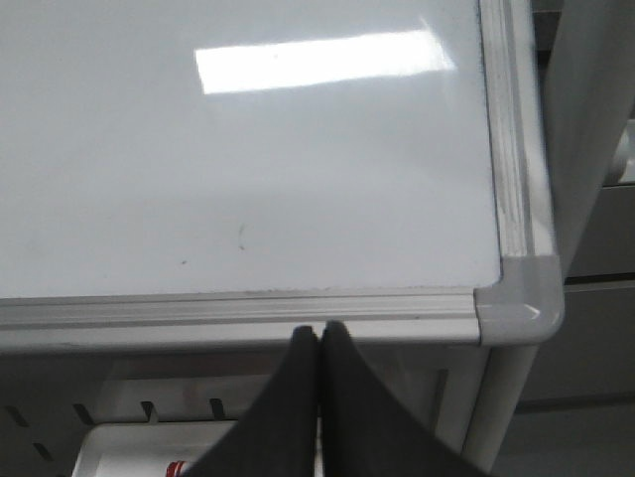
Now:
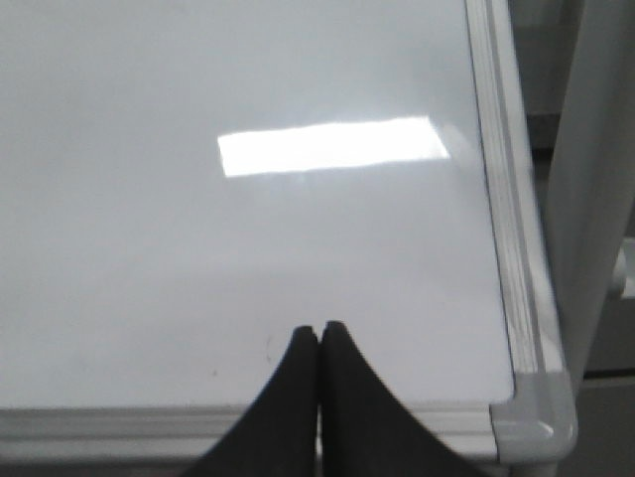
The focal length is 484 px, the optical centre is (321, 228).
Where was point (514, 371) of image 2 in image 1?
[502, 255]
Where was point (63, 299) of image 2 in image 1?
[13, 183]
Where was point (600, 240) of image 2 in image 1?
[603, 114]
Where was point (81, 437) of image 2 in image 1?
[41, 325]
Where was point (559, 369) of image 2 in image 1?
[549, 253]
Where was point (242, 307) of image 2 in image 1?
[214, 193]
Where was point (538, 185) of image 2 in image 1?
[538, 63]
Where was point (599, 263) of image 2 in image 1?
[600, 141]
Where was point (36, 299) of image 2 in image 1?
out of view
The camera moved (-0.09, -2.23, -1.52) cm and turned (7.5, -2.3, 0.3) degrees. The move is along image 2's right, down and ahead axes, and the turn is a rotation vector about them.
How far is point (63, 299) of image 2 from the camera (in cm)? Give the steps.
Same point in image 1: (13, 183)
Lens distortion: small
With the camera's turn undone = (13, 183) rotated by (-7.5, 2.3, -0.3) degrees = (41, 248)
Disparity in y = 248 - 299 = -51 px
Pixels from centre = 248 - 228 = 20 px
Depth = (focal length × move down - pixels from centre × move ahead) / disparity = (484 × (-2.23) - 20 × (-1.52)) / (-51) = (-1079.32 - (-30.4)) / (-51) = -1048.92 / (-51) = 20.6 cm
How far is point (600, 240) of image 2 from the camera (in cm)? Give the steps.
Same point in image 1: (603, 114)
Lens distortion: small
With the camera's turn undone = (603, 114) rotated by (-7.5, 2.3, -0.3) degrees = (623, 176)
Disparity in y = 176 - 240 = -64 px
Pixels from centre = 176 - 228 = -52 px
Depth = (focal length × move down - pixels from centre × move ahead) / disparity = (484 × (-2.23) - (-52) × (-1.52)) / (-64) = (-1079.32 - 79.04) / (-64) = -1158.36 / (-64) = 18.1 cm
